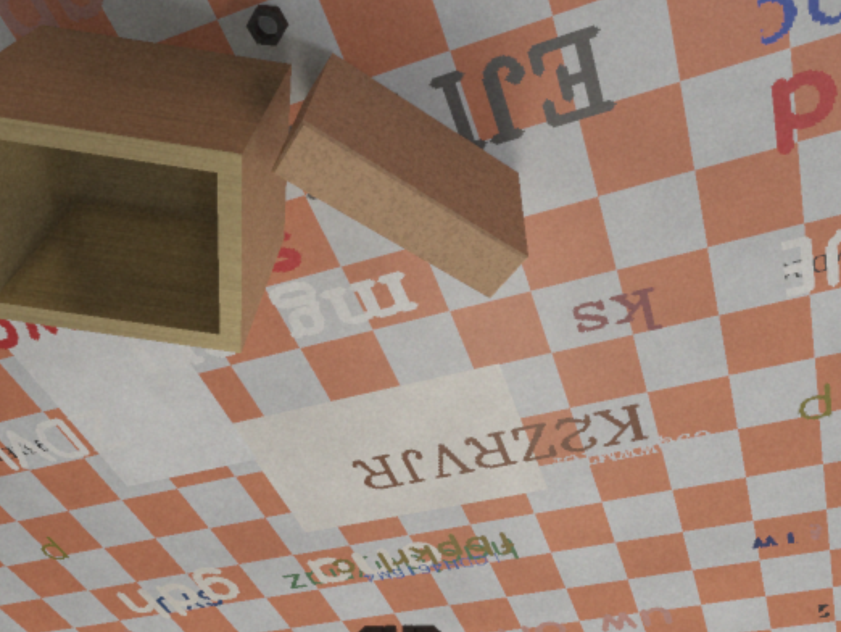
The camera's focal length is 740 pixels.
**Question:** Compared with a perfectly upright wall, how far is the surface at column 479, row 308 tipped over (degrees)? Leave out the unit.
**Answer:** 90

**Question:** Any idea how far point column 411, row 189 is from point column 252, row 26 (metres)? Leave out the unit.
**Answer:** 0.069

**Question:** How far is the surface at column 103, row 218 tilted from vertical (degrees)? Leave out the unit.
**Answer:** 0

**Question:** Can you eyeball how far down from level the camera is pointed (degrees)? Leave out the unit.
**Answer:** 51

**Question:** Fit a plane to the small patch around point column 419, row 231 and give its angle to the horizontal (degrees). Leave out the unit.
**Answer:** 0

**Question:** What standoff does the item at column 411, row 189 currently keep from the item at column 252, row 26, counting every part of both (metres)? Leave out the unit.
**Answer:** 0.014

